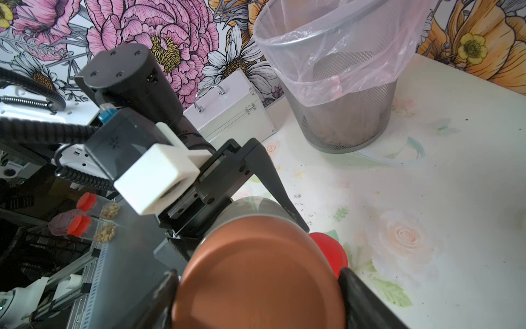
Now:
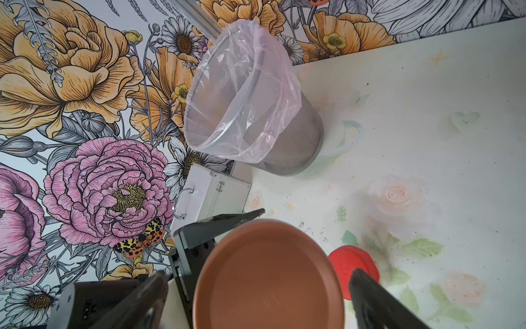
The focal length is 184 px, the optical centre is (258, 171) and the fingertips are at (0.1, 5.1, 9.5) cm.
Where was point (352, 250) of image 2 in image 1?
[334, 243]
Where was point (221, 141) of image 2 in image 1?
[292, 50]
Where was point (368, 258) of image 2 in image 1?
[344, 261]
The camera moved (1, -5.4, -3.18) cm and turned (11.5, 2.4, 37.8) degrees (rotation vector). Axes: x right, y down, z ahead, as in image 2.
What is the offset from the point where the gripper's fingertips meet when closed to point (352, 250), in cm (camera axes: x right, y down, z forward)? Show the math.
In image 1: (334, 243)
Lens distortion: small
With the camera's turn undone = (334, 243) rotated by (-11.5, -2.4, -37.8) degrees = (372, 219)
Shift in y = 219 − 250 = -31 px
Pixels from centre = 219 − 171 = 48 px
Depth = (focal length × move down − pixels from centre × move ahead) / shift = (184 × (-5.4) − 48 × (-3.18)) / (-31) = (-993.6 − (-152.64)) / (-31) = -840.96 / (-31) = 27.1 cm
Right of the camera ≈ 13.9 cm
Down from the camera ≈ 10.8 cm
From the fingertips = (right, down, depth) − fingertips = (13.9, 10.8, 27.1) − (0.1, 5.1, 9.5) = (13.8, 5.7, 17.6) cm
Would the fingertips close on that exact spot? no
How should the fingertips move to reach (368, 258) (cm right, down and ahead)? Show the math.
In image 1: (344, 261)
Lens distortion: small
With the camera's turn undone = (344, 261) rotated by (-11.5, -2.4, -37.8) degrees = (393, 228)
Shift in y = 228 − 258 = -30 px
Pixels from centre = 228 − 171 = 57 px
Depth = (focal length × move down − pixels from centre × move ahead) / shift = (184 × (-5.4) − 57 × (-3.18)) / (-30) = (-993.6 − (-181.26)) / (-30) = -812.34 / (-30) = 27.1 cm
Right of the camera ≈ 16.2 cm
Down from the camera ≈ 11.9 cm
From the fingertips = (right, down, depth) − fingertips = (16.2, 11.9, 27.1) − (0.1, 5.1, 9.5) = (16.1, 6.8, 17.6) cm
Would the fingertips close on that exact spot? no
